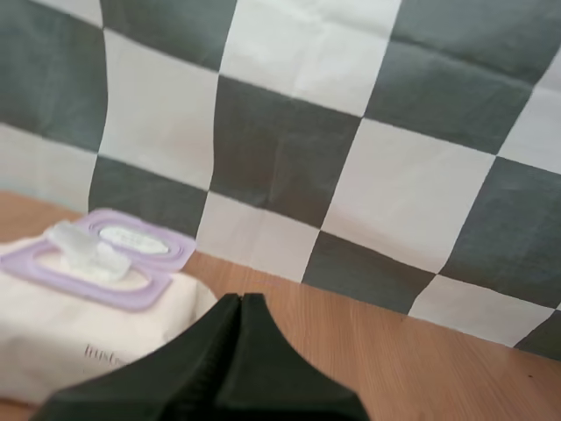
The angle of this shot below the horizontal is 21 deg.
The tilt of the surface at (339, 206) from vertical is 12 deg.
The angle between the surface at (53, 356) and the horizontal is 86 deg.
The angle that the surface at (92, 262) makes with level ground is 18 deg.
